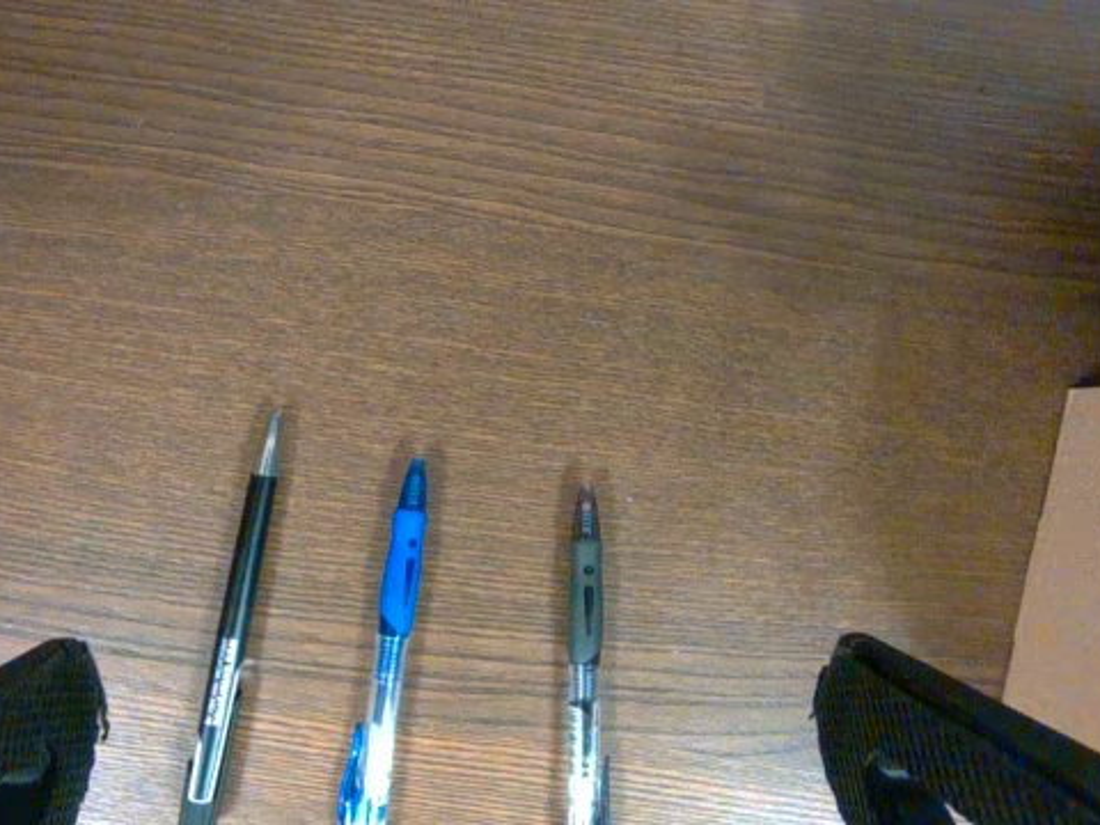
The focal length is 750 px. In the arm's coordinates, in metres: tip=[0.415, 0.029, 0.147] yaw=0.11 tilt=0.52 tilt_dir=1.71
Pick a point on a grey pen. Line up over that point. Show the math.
Grey pen: at (223, 688)
Spot straight below the gripper: (476, 542)
Offset right in the picture: about -0.081 m
Offset up in the picture: about -0.048 m
Picture right, in the arm's axes = (cos(yaw), sin(yaw)) = (cos(0.11), sin(0.11)) = (0.994, 0.110)
Picture up, in the arm's axes = (-sin(yaw), cos(yaw)) = (-0.110, 0.994)
Move = offset right * picture right + offset up * picture up = -0.081 * (0.994, 0.110) + (-0.048) * (-0.110, 0.994) = (-0.075, -0.057) m
Target = tip + move = (0.415, 0.029) + (-0.075, -0.057) = (0.340, -0.028) m
Length of the move = sqrt((-0.075)^2 + (-0.057)^2) = 0.094 m
Lined up already (within 0.02 m)? 0.094 >= 0.02, so no
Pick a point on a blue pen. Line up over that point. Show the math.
Blue pen: at (370, 757)
Spot straight below the gripper: (476, 542)
Offset right in the picture: about -0.033 m
Offset up in the picture: about -0.071 m
Picture right, in the arm's axes = (cos(yaw), sin(yaw)) = (cos(0.11), sin(0.11)) = (0.994, 0.110)
Picture up, in the arm's axes = (-sin(yaw), cos(yaw)) = (-0.110, 0.994)
Move = offset right * picture right + offset up * picture up = -0.033 * (0.994, 0.110) + (-0.071) * (-0.110, 0.994) = (-0.025, -0.074) m
Target = tip + move = (0.415, 0.029) + (-0.025, -0.074) = (0.390, -0.045) m
Length of the move = sqrt((-0.025)^2 + (-0.074)^2) = 0.078 m
Lined up already (within 0.02 m)? 0.078 >= 0.02, so no
